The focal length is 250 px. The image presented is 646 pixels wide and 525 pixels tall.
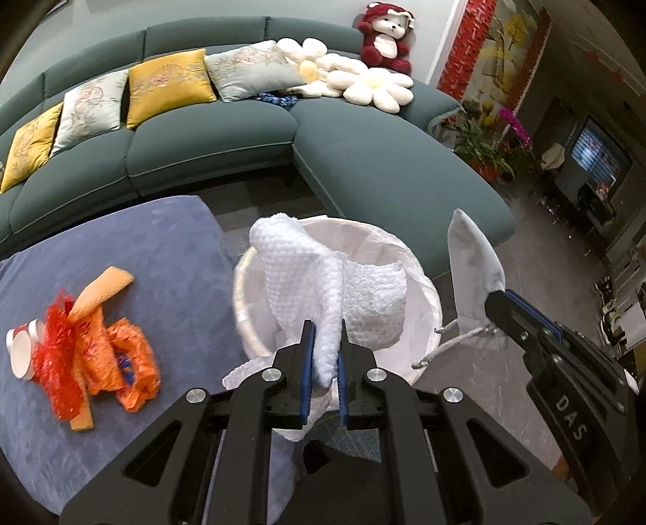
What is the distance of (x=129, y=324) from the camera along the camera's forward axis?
0.261 meters

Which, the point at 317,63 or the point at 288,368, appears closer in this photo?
the point at 288,368

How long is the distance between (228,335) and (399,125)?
115.2cm

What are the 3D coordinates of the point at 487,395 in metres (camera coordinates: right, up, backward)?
(0.664, -0.541, -0.739)

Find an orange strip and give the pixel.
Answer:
(103, 289)

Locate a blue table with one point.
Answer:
(141, 242)

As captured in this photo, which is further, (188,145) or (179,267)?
(188,145)

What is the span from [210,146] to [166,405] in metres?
0.852

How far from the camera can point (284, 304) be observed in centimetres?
12.8

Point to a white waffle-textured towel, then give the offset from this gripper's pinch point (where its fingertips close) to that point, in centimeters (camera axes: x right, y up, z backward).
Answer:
[299, 275], offset (-1.1, 2.8, 1.2)

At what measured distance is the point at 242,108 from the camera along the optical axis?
85.9 centimetres

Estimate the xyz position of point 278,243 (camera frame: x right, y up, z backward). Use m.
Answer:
(-0.022, 0.009, -0.121)

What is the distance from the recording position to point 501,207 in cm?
81.6

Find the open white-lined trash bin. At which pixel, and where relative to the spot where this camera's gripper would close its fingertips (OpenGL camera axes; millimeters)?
(420, 283), offset (130, 6, -186)

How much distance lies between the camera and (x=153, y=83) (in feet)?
2.300

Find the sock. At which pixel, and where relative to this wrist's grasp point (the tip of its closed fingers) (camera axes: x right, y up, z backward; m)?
(472,267), offset (0.095, 0.031, -0.007)

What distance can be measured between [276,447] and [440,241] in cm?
59.2

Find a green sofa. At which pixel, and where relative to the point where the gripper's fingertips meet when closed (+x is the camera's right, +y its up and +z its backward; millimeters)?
[363, 162], offset (128, 353, -611)

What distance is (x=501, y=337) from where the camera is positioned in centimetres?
12.0

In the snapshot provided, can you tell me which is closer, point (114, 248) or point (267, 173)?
point (114, 248)

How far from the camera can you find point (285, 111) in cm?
93.6

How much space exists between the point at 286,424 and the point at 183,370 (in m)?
0.272

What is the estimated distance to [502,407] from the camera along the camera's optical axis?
71.1 cm
